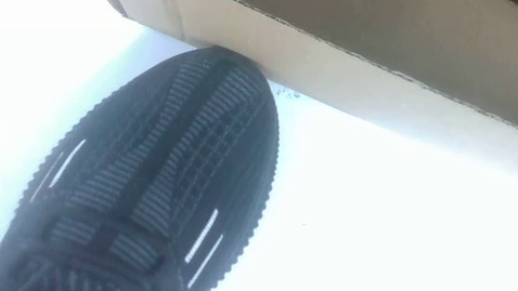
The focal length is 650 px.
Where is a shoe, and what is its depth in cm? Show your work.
Location: (143, 207)
Edge pixels: (35, 176), (272, 176)
Apparent size = 272 − 35 = 237 px
Actual size ≈ 10.4 cm
Distance from the camera = focal length × actual size / apparent size = 650 × 10.4 / 237 = 28.5 cm
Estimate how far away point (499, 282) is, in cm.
35.2
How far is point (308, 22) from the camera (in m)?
0.36
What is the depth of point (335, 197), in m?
0.34
